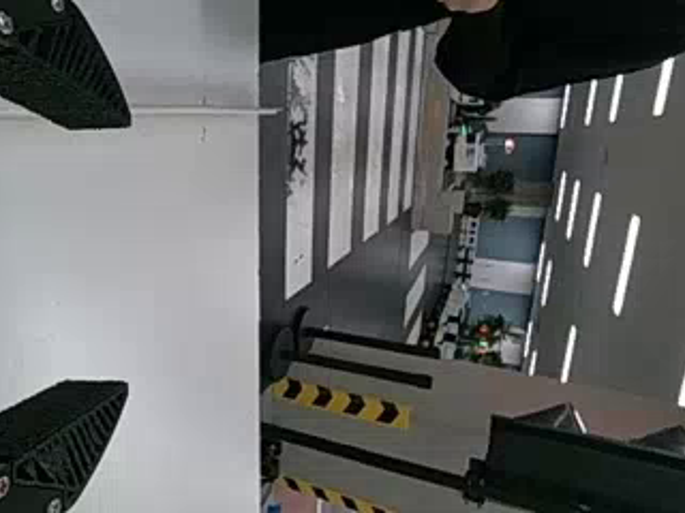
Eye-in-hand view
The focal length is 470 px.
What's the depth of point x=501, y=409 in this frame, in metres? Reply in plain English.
The range from the camera to point x=501, y=409 is 2.68 metres.

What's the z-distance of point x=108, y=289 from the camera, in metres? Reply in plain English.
The distance between the camera and point x=108, y=289 comes out to 0.44 metres.

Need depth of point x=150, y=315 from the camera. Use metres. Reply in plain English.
The distance from the camera to point x=150, y=315 is 0.50 metres.

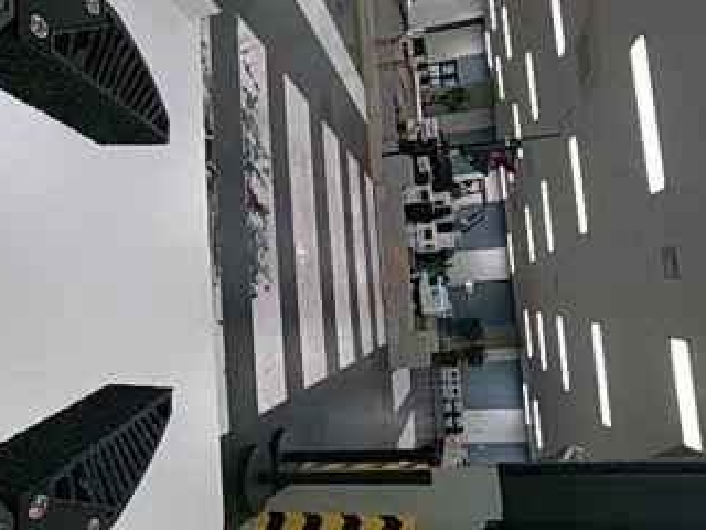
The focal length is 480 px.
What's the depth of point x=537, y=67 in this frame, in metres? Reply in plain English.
The range from the camera to point x=537, y=67 is 8.18 metres.

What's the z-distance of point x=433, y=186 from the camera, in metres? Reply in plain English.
The distance between the camera and point x=433, y=186 comes out to 10.08 metres.

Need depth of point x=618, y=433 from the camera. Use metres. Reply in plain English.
The distance from the camera to point x=618, y=433 is 5.56 metres.

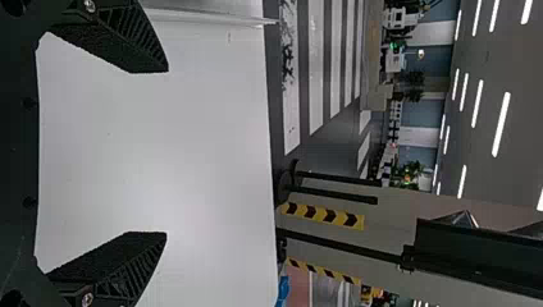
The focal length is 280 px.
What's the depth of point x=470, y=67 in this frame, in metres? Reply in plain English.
The range from the camera to point x=470, y=67 is 8.57 metres.

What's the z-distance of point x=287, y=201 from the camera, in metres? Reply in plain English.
The distance between the camera and point x=287, y=201 comes out to 2.82 metres.

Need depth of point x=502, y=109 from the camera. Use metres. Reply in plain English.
The distance from the camera to point x=502, y=109 is 5.19 metres.

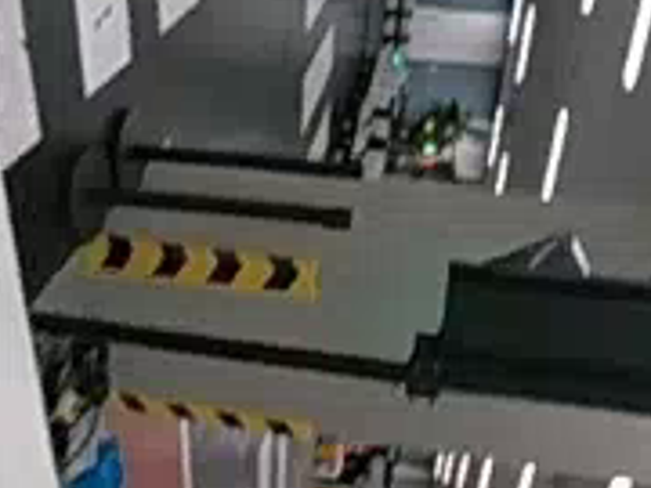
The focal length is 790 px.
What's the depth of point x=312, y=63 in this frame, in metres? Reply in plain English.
The range from the camera to point x=312, y=63 is 7.40 metres.

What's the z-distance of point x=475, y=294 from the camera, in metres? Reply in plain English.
The distance between the camera and point x=475, y=294 comes out to 1.74 metres.

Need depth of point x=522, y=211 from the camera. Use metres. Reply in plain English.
The distance from the camera to point x=522, y=211 is 3.02 metres.

